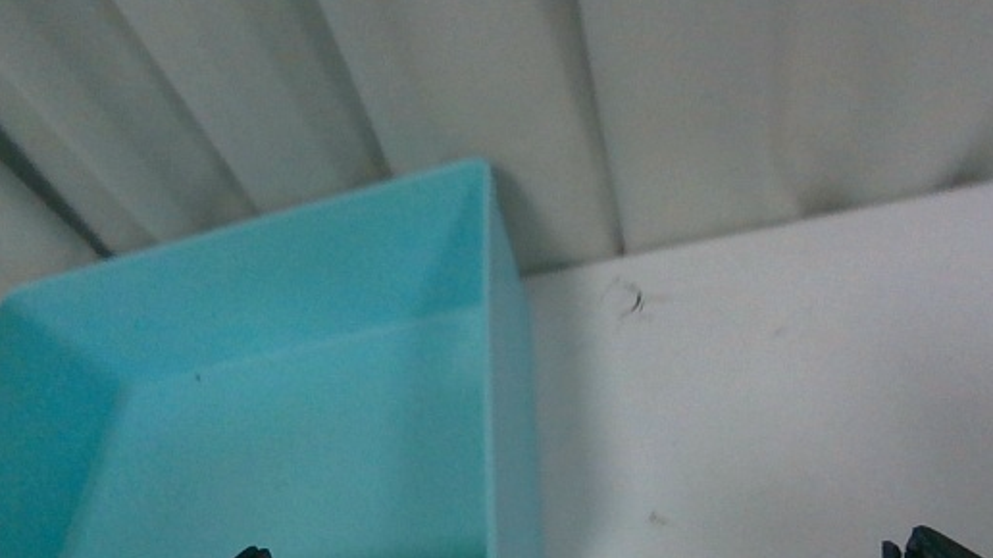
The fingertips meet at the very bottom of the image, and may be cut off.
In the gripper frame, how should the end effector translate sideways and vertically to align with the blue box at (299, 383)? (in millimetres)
left: 131 millimetres, down: 175 millimetres
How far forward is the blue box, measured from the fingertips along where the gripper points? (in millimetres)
346 millimetres
